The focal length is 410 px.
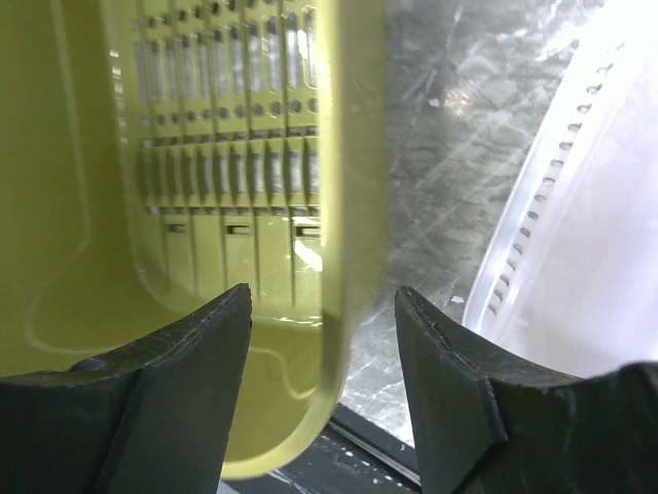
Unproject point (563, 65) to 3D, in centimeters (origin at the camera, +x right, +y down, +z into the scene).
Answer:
(14.2, -11.2, 24.9)

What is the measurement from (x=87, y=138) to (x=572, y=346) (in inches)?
15.95

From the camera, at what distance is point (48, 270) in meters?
0.301

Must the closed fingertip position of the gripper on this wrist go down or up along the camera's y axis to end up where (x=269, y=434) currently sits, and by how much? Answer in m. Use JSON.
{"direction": "down", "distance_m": 0.072}

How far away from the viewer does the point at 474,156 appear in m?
0.277

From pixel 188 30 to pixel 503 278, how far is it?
0.306 m

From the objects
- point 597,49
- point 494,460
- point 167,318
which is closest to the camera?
point 494,460

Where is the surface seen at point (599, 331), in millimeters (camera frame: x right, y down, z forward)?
(177, 59, 270)

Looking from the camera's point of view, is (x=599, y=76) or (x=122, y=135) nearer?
(x=599, y=76)

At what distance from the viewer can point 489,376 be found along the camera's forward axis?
6.7 centimetres

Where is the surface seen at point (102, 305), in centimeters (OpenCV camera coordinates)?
(-19.4, 5.0, 33.1)

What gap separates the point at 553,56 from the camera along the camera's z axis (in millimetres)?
250

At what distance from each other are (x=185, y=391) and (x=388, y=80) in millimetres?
260

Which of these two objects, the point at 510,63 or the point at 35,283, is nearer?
the point at 510,63

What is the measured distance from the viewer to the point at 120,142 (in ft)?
1.167

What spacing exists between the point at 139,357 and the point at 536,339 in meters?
0.277

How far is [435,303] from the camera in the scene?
1.005 ft

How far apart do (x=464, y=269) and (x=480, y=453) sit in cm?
24.3

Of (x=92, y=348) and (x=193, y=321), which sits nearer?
(x=193, y=321)

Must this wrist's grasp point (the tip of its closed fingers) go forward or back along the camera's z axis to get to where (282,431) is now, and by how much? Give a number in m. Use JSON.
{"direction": "forward", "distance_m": 0.037}

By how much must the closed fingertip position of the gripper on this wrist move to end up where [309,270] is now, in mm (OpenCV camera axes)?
(-16, 1, 164)

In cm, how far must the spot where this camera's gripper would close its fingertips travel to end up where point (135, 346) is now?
7.2

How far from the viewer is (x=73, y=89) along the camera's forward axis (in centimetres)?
32.0

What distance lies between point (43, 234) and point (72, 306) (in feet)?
0.193

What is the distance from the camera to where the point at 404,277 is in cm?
31.1

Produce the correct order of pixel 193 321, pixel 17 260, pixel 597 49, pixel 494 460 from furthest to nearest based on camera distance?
pixel 17 260 → pixel 597 49 → pixel 193 321 → pixel 494 460

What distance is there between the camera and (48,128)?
30.1 centimetres
